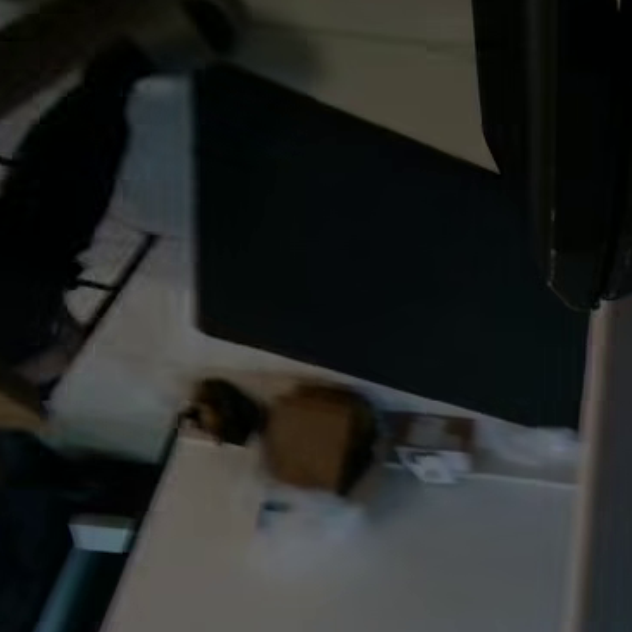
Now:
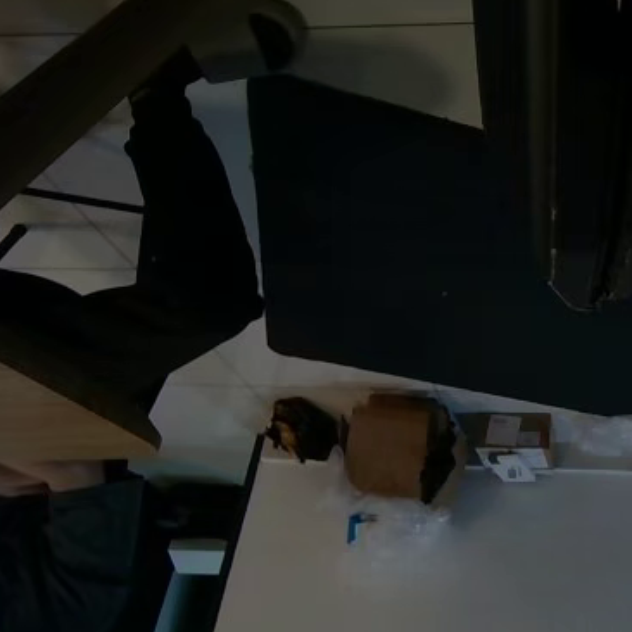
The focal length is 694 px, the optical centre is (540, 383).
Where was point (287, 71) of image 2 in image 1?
[235, 62]
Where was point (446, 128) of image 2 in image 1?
[388, 135]
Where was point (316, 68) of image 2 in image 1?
[264, 62]
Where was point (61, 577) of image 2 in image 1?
out of view
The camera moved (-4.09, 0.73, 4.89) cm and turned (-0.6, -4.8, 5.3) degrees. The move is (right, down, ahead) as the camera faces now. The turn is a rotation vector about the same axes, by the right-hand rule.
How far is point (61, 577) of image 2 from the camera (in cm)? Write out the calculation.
Match in image 1: out of view, so can't triangulate
Depth: about 104.7 cm
